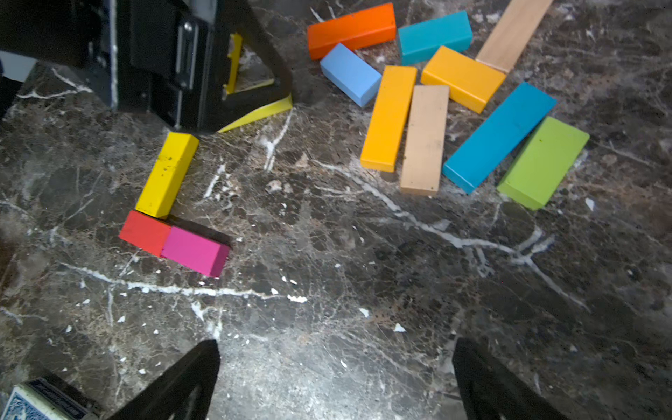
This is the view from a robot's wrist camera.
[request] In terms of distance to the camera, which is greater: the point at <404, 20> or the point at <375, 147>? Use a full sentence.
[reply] Between the point at <375, 147> and the point at <404, 20>, the one that lies farther from the camera is the point at <404, 20>.
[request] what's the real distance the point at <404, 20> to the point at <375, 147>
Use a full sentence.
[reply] In the real scene, the point at <404, 20> and the point at <375, 147> are separated by 14cm, point to point.
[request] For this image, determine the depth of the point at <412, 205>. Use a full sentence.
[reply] The distance from the camera to the point at <412, 205> comes out to 20cm.
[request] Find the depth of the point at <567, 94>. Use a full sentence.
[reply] The distance from the camera to the point at <567, 94> is 19cm.
